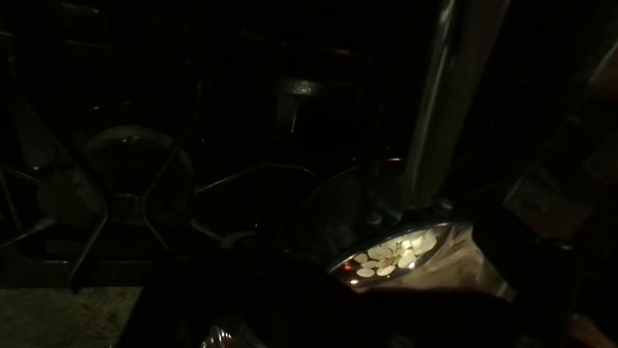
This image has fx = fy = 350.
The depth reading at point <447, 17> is 14.1 cm.
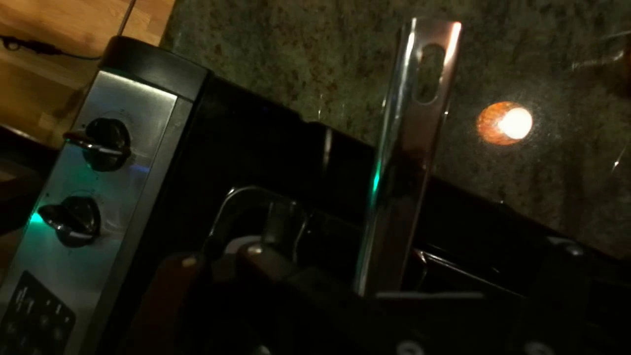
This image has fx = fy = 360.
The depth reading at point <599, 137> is 33.3 cm.
